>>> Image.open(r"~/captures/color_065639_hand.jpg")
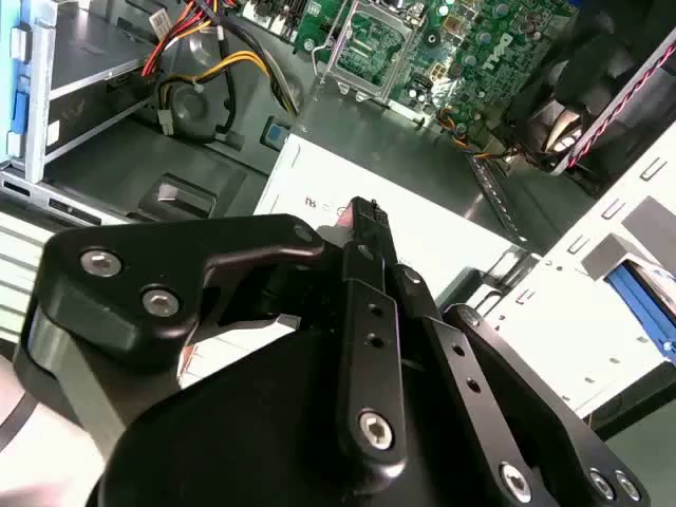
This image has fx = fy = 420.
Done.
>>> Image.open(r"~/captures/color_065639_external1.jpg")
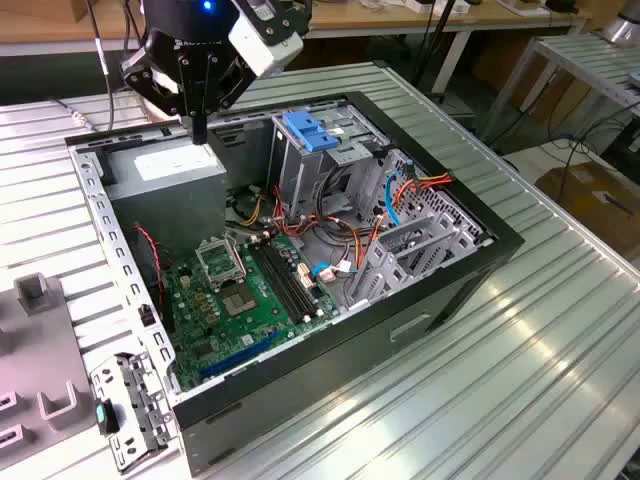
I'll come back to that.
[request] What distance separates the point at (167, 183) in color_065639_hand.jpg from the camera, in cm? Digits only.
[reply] 21.6
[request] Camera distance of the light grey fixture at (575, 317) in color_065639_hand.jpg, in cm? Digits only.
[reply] 45.3
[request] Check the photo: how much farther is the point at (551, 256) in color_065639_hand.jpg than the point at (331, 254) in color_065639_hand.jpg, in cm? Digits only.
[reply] 8.7
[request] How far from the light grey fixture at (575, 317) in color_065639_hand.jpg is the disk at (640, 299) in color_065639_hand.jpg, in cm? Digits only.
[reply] 12.6
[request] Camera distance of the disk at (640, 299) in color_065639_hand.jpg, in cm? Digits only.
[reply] 33.2
